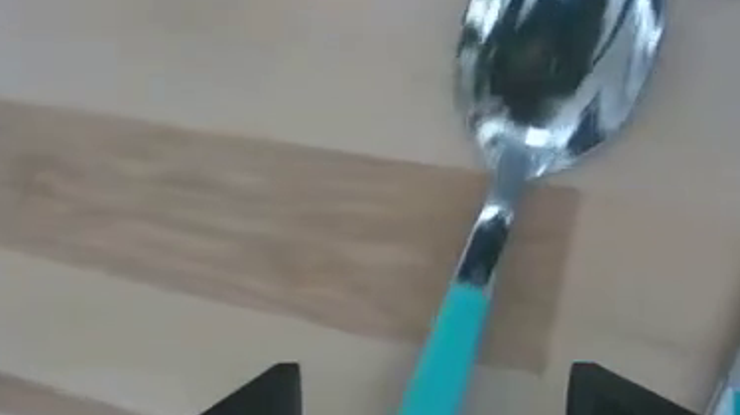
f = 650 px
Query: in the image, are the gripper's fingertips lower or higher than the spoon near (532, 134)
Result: lower
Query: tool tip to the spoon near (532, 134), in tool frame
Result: right: 24 mm, then up: 36 mm, then forward: 45 mm
